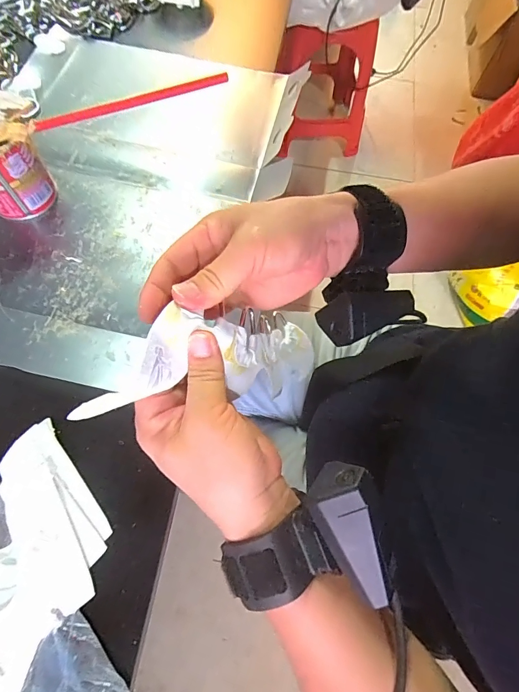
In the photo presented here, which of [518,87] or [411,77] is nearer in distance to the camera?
[518,87]

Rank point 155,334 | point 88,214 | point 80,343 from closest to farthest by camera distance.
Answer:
point 155,334, point 80,343, point 88,214

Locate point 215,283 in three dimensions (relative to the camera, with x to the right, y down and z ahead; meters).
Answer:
(-0.025, -0.035, 0.210)

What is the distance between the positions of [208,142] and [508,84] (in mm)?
2001

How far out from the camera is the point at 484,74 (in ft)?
5.44

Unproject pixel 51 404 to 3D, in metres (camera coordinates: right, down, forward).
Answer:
(-0.165, 0.046, 0.295)

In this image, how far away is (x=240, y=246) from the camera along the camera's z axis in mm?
206

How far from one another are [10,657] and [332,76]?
1863mm

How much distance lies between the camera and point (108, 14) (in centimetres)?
48.8

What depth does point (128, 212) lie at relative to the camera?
37.2 cm

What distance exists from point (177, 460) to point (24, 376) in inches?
6.95

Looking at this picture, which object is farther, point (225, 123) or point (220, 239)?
point (225, 123)

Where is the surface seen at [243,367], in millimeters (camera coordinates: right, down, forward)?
(-10, 14, 236)

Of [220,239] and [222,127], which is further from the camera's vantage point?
[222,127]

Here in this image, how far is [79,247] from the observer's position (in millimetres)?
356

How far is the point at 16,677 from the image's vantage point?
22.7cm

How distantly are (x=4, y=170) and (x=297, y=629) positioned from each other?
40.3cm

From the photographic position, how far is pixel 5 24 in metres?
0.48

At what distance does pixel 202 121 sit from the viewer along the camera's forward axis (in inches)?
16.48

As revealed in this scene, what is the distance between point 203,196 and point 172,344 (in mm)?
236

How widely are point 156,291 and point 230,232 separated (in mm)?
57

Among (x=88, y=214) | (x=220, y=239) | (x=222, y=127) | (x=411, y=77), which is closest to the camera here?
(x=220, y=239)

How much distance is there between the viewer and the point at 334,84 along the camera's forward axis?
1.54 meters
